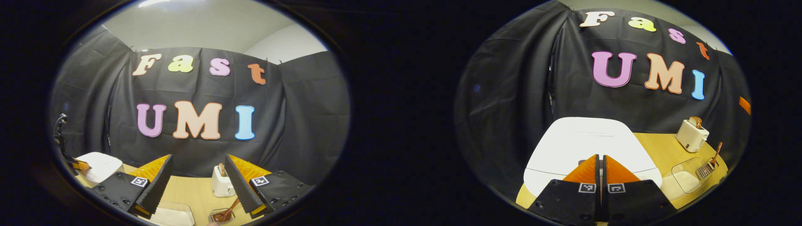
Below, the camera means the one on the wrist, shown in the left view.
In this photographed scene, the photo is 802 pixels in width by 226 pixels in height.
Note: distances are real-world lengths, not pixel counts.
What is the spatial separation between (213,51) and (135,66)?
88.3 centimetres

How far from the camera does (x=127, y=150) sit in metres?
0.692

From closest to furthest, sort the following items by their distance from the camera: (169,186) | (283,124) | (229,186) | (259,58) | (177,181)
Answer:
(229,186) → (169,186) → (177,181) → (283,124) → (259,58)

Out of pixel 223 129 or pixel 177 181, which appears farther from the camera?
pixel 223 129

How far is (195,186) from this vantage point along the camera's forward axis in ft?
1.676

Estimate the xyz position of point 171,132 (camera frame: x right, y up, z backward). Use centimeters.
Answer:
(-23.0, -15.2, -76.5)

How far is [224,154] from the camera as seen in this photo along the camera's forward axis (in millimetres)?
757

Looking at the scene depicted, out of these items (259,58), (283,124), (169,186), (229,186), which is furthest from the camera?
(259,58)

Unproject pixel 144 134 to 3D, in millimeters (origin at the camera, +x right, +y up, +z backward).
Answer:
(-478, -179, -753)

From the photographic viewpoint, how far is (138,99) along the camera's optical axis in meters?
0.770

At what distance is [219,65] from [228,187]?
1.106 meters

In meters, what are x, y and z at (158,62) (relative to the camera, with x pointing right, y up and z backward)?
(-0.437, 0.614, -0.835)

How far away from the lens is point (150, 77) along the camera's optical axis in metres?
0.803

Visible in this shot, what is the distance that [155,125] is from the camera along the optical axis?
30.22 inches

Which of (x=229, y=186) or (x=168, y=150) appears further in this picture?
(x=168, y=150)

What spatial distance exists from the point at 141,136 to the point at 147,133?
0.068 meters

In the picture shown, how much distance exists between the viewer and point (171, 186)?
46.2cm

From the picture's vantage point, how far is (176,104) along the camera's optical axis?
795mm

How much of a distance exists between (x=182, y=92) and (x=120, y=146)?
80.4 cm

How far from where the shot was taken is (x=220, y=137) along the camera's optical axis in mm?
779

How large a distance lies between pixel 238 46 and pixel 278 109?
2365 millimetres

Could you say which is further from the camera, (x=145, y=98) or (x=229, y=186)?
(x=145, y=98)

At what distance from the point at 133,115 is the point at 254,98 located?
3.661ft
